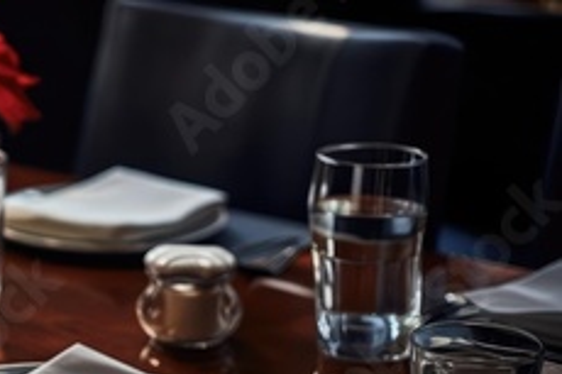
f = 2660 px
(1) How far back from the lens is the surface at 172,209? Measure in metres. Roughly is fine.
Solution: 2.25 m.
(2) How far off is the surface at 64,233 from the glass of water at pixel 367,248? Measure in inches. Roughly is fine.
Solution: 15 in.
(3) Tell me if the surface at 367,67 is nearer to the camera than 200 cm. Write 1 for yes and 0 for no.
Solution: 0
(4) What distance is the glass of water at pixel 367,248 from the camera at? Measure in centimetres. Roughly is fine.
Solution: 192 cm.
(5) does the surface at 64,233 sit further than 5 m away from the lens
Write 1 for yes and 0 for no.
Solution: 0
